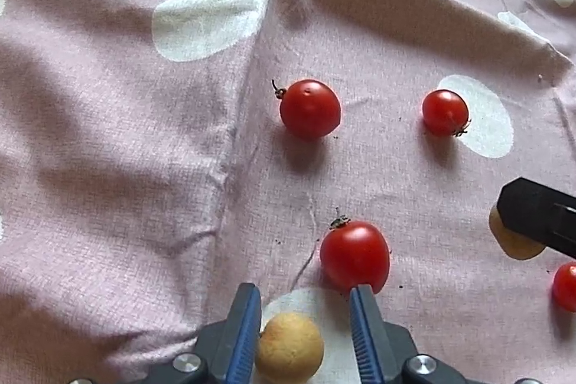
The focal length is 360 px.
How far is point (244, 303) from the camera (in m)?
0.106
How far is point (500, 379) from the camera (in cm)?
15.2
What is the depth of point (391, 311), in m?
0.156
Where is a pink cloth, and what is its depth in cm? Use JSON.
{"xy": [67, 163], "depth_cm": 13.0}
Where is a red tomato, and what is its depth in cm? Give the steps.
Pixel: (355, 256)
Edge pixels: (319, 252), (389, 258)
Apparent span = sqrt((389 - 319)**2 + (258 - 252)**2) = 70 px
True span ~ 2.8 cm
Distance = focal length * true span / apparent span = 360 * 2.8 / 70 = 14.4 cm
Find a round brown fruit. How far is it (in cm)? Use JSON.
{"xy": [290, 352], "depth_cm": 11.5}
